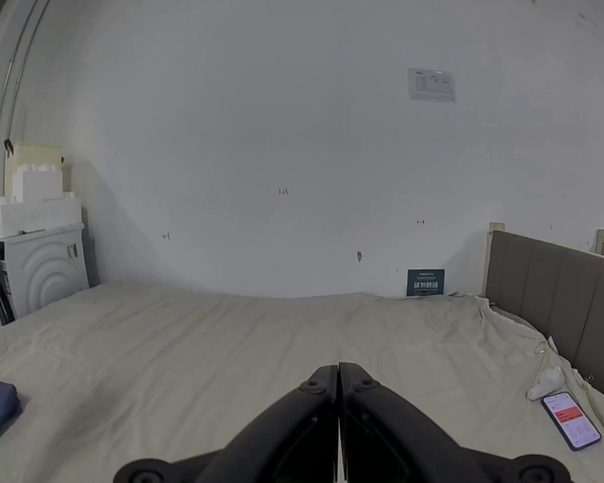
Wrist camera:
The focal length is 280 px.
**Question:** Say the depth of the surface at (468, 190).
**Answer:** 41.9in.

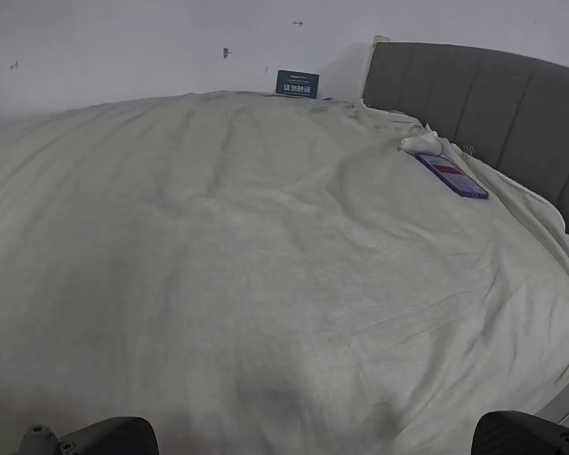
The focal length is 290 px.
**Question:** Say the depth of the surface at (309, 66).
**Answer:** 45.0in.

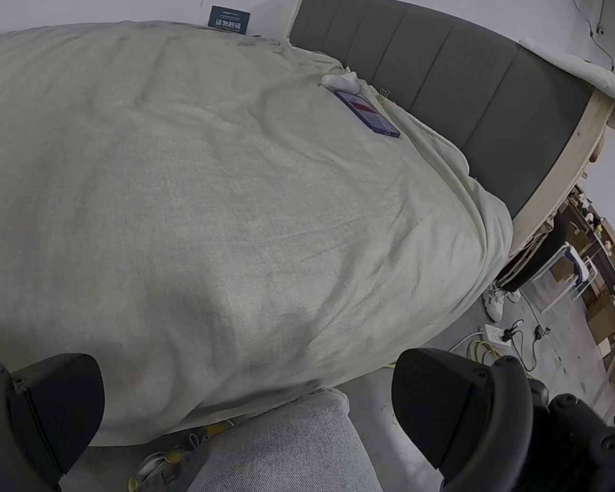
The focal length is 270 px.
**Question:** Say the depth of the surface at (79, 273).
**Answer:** 4.4in.

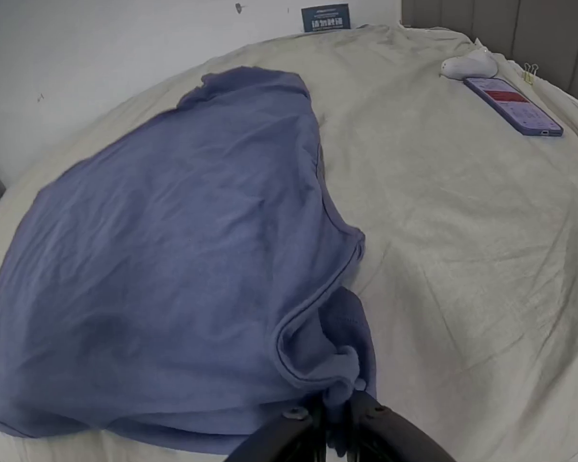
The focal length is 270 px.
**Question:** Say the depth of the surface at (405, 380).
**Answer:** 4.6in.

